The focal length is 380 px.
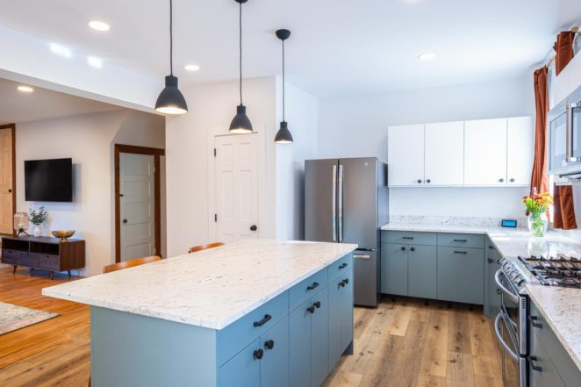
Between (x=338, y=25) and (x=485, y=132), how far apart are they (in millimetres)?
2179

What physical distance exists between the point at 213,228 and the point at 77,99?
102 inches

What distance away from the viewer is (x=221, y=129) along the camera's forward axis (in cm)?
444

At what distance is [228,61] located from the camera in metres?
3.71

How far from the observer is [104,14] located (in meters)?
2.72

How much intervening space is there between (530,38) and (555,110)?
1.28 metres

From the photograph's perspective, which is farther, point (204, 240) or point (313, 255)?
point (204, 240)

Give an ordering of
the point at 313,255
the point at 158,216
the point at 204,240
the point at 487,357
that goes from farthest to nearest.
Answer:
1. the point at 158,216
2. the point at 204,240
3. the point at 487,357
4. the point at 313,255

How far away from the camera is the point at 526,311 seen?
5.91 feet

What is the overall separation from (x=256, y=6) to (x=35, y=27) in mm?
1782

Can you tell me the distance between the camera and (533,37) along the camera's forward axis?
10.4 feet

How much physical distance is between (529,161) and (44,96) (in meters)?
5.82

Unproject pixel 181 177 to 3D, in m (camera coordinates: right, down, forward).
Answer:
(-1.36, -0.20, 4.73)

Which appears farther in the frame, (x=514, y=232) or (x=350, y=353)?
(x=514, y=232)

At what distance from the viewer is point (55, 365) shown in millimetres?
2913

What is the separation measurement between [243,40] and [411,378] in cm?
292

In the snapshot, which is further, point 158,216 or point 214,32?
point 158,216

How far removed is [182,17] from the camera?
278 cm

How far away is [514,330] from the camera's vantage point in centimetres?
203

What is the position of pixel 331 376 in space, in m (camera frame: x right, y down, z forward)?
(0.29, 1.30, 2.70)

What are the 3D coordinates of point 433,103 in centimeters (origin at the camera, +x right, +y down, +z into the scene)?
(176, -111, 472)

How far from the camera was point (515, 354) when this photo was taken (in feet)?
6.31

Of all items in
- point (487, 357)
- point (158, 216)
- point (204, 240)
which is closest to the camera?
point (487, 357)
